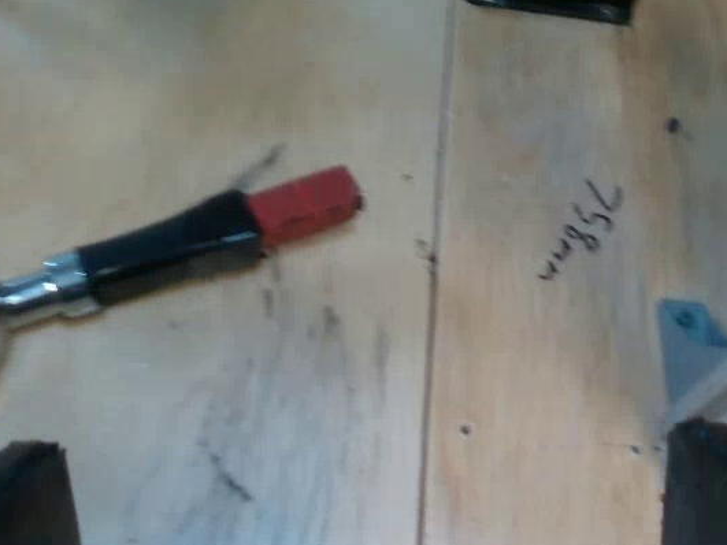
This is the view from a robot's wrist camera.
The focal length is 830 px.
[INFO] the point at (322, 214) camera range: 14.1 in
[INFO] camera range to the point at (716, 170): 16.5 in
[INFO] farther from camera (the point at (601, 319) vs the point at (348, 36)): The point at (348, 36)
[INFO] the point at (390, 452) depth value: 12.6 in
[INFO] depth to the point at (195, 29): 17.1 in
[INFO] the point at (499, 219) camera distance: 15.3 in
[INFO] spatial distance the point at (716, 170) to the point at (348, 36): 7.8 in
